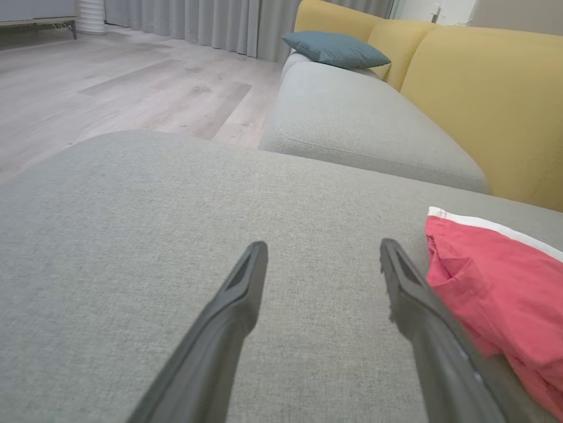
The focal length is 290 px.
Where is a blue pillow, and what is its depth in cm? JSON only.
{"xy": [336, 50], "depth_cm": 151.8}
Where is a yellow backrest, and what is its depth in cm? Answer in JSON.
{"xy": [533, 106], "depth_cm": 65.5}
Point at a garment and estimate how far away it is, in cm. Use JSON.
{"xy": [510, 288], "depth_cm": 20.5}
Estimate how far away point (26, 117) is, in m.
1.057
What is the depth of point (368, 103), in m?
0.871
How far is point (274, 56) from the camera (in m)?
3.319
